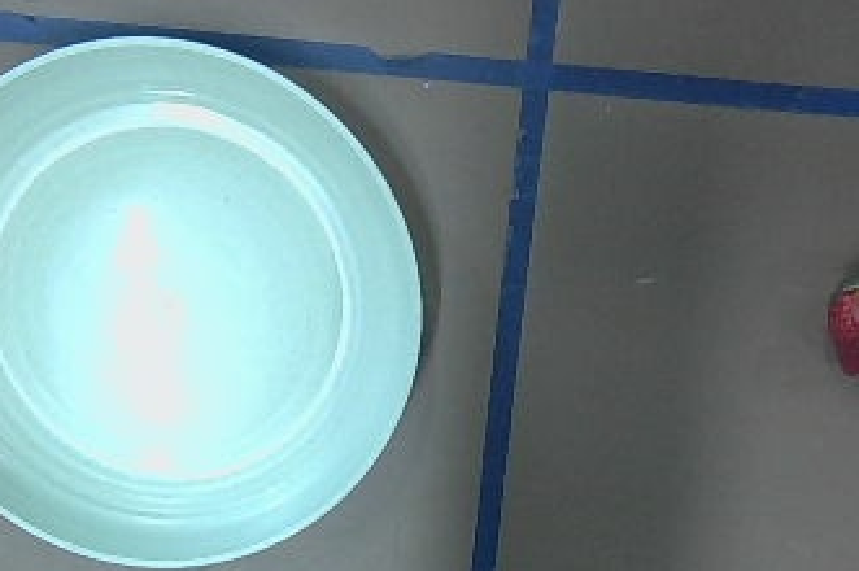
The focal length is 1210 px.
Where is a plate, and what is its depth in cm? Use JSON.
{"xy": [151, 271], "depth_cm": 46.2}
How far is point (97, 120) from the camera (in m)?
0.443
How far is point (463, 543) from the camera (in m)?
0.500
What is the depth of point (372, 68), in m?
0.452
